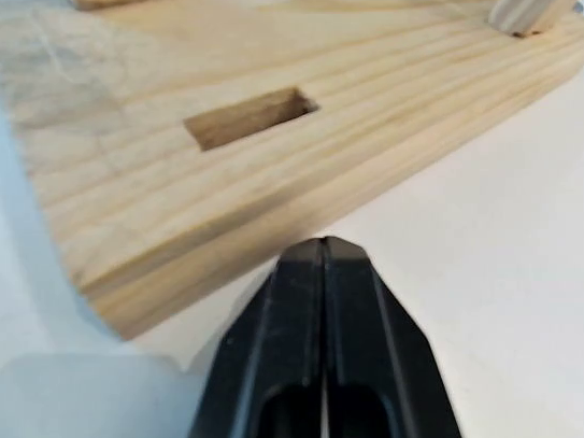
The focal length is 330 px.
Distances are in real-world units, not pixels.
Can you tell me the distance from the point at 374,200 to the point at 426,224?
0.02 metres

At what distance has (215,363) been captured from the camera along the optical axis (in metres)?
0.06

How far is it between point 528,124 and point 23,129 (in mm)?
197

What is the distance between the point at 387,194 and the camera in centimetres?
12.0

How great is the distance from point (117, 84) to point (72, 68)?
17 mm

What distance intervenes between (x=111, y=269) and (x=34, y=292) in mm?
41

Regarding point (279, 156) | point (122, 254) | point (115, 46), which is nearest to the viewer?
point (122, 254)

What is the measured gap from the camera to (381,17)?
151 millimetres

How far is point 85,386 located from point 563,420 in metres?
0.12

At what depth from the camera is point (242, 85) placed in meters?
0.11

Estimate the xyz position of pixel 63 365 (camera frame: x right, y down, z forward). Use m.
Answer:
(-0.054, 0.035, 0.079)

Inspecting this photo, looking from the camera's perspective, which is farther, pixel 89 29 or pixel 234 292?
pixel 89 29

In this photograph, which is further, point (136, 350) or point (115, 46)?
point (115, 46)

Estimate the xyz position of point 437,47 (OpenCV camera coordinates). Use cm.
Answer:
(6.1, -7.2, 13.8)

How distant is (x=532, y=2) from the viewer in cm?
14.3

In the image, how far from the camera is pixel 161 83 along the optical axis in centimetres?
10.6

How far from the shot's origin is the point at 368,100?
0.11 metres

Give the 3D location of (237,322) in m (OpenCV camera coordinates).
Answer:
(-0.012, 0.022, 0.070)

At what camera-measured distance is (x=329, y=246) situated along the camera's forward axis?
0.09m

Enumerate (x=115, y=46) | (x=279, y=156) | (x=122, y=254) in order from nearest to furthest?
(x=122, y=254) < (x=279, y=156) < (x=115, y=46)

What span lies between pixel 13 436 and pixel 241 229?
6.5cm

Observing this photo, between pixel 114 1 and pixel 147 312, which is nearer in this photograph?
pixel 147 312

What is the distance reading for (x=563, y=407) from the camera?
0.256 ft
